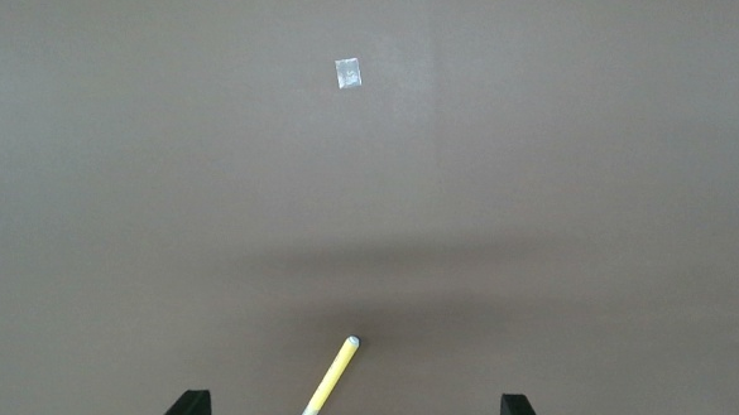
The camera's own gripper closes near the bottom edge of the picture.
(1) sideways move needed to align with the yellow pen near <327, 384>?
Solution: left: 6.0 cm
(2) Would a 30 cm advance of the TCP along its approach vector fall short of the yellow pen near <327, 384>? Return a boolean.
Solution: true
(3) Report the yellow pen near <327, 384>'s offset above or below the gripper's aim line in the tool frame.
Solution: down: 16.3 cm
